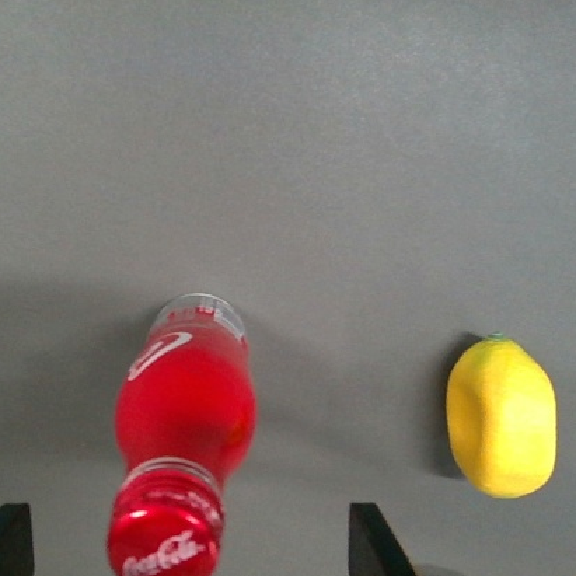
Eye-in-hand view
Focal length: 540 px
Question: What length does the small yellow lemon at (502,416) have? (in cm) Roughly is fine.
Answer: about 8 centimeters

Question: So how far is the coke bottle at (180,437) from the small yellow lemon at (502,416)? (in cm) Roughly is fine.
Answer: about 19 centimeters

